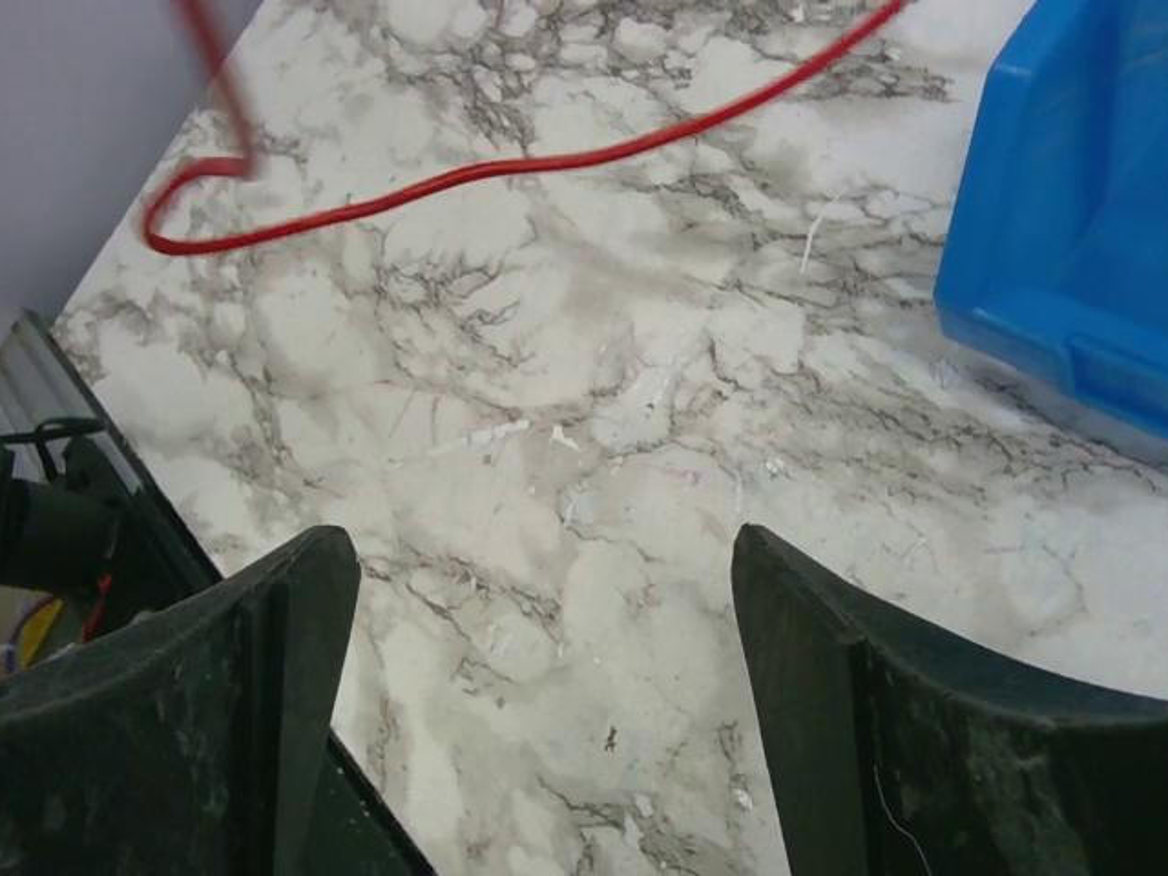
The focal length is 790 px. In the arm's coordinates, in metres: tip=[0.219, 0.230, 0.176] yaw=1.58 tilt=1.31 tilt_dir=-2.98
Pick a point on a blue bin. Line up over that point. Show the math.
Blue bin: pixel (1050, 302)
Going straight down, the gripper lands at: (783, 651)
Error right in the picture ≈ 0.101 m
Error up in the picture ≈ 0.080 m
Picture right, in the arm's axes = (cos(yaw), sin(yaw)) = (cos(1.58), sin(1.58)) = (-0.009, 1.000)
Picture up, in the arm's axes = (-sin(yaw), cos(yaw)) = (-1.000, -0.009)
Move = error right × picture right + error up × picture up = 0.101 × (-0.009, 1.000) + 0.080 × (-1.000, -0.009) = (-0.081, 0.100) m
New position = tip + move = (0.219, 0.230) + (-0.081, 0.100) = (0.138, 0.330) m
Distance to move = √((-0.081)² + 0.100²) = 0.129 m
Lined up before the move (within 0.02 m)? 0.129 ≥ 0.02, so no
